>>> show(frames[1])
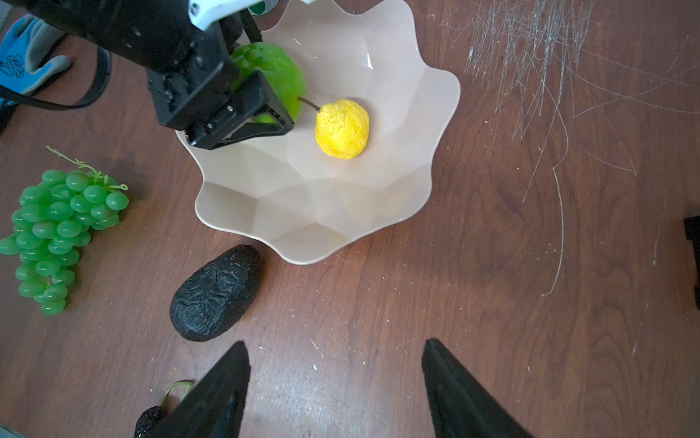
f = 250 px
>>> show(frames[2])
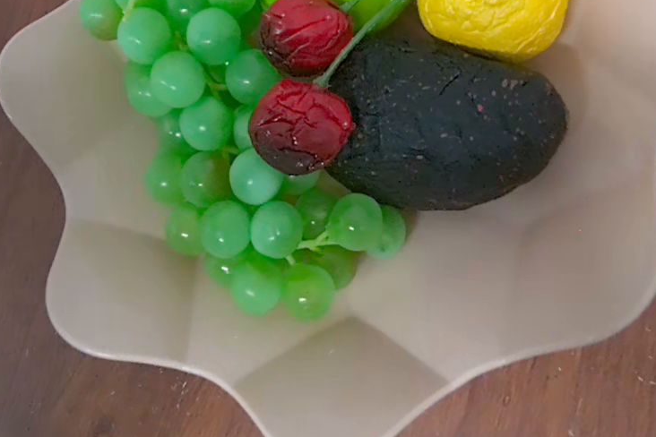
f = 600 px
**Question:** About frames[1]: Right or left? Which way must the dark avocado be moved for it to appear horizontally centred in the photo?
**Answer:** Right.

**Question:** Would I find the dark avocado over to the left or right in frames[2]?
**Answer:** Right.

